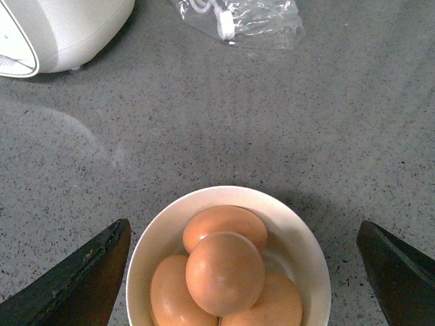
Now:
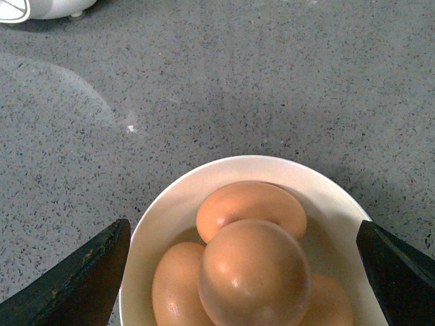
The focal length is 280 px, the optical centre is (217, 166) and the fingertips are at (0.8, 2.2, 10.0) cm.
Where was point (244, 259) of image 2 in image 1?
[217, 257]
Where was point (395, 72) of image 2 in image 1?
[336, 116]
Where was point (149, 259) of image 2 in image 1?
[147, 270]
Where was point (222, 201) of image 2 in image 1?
[202, 221]
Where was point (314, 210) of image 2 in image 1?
[273, 227]
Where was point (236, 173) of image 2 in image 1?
[213, 200]
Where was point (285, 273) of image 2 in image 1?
[246, 265]
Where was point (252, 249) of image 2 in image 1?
[222, 250]
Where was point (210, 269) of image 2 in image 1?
[193, 267]
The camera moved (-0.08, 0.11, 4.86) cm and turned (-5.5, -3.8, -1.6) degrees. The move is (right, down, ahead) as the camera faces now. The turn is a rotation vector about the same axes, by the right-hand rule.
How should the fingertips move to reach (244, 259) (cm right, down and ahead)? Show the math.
In image 1: (217, 257)
Lens distortion: small
Without the rotation = (217, 257) rotated by (5.5, 3.8, 1.6) degrees = (233, 228)
Shift in y = 228 − 259 = -31 px
Pixels from centre = 228 − 166 = 62 px
Depth = (focal length × move down − pixels from centre × move ahead) / shift = (280 × 0.11 − 62 × 4.86) / (-31) = (30.8 − 301.32) / (-31) = -270.52 / (-31) = 8.7 cm
Right of the camera = (x − centre x) × depth / focal length = (244 − 217) × 8.7 / 280 = 0.8 cm
Down from the camera = (y − centre y) × depth / focal length = (259 − 166) × 8.7 / 280 = 2.9 cm
Offset = (right, down, depth) − fingertips = (0.8, 2.9, 8.7) − (0.8, 2.2, 10.0) = (0.0, 0.7, -1.3) cm
Would the fingertips close on that exact spot? yes
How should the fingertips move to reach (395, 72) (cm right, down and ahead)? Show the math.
In image 1: (336, 116)
Lens distortion: small
Without the rotation = (336, 116) rotated by (5.5, 3.8, 1.6) degrees = (363, 89)
Shift in x = 363 − 395 = -32 px
Pixels from centre = 363 − 217 = 146 px
Depth = (focal length × move right − pixels from centre × move ahead) / shift = (280 × (-0.08) − 146 × 4.86) / (-32) = (-22.4 − 709.56) / (-32) = -731.96 / (-32) = 22.9 cm
Right of the camera ≈ 14.7 cm
Down from the camera ≈ -7.8 cm
Offset = (right, down, depth) − fingertips = (14.7, -7.8, 22.9) − (0.8, 2.2, 10.0) = (13.9, -10.0, 12.9) cm
Would the fingertips close on that exact spot? no
